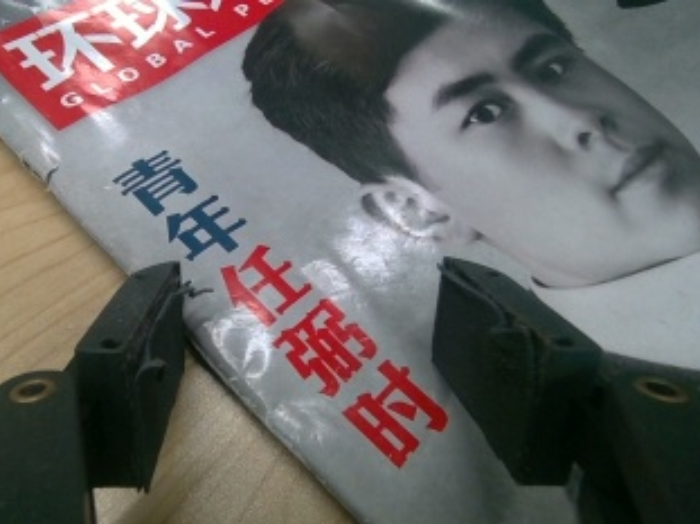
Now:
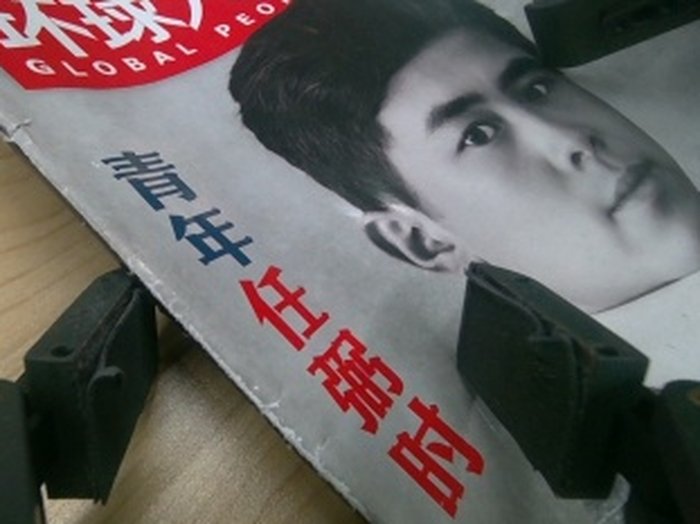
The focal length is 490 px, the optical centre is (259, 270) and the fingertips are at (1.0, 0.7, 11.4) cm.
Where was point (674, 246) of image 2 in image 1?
[678, 226]
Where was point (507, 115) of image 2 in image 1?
[516, 95]
